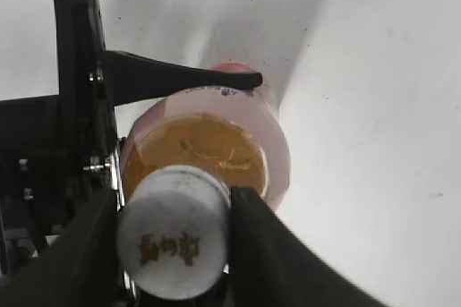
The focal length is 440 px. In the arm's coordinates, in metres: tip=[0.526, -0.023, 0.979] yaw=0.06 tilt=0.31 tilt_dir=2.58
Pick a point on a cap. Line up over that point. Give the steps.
Cap: at (174, 239)
Going straight down, the gripper lands at: (176, 220)
Gap right in the image: about 0.004 m
Gap up in the image: about 0.007 m (as if seen from straight overhead; perspective puts the point's pixel below the landing spot)
Image right, in the arm's axes = (cos(yaw), sin(yaw)) = (cos(0.06), sin(0.06)) = (0.998, 0.060)
Image up, in the arm's axes = (-sin(yaw), cos(yaw)) = (-0.060, 0.998)
Move = gap right * image right + gap up * image up = 0.004 * (0.998, 0.060) + 0.007 * (-0.060, 0.998) = (0.004, 0.007) m
Goal = tip + move = (0.526, -0.023) + (0.004, 0.007) = (0.530, -0.016) m
Length of the move = sqrt(0.004^2 + 0.007^2) = 0.008 m
Lined up already (within 0.02 m)? 0.008 < 0.02, so yes
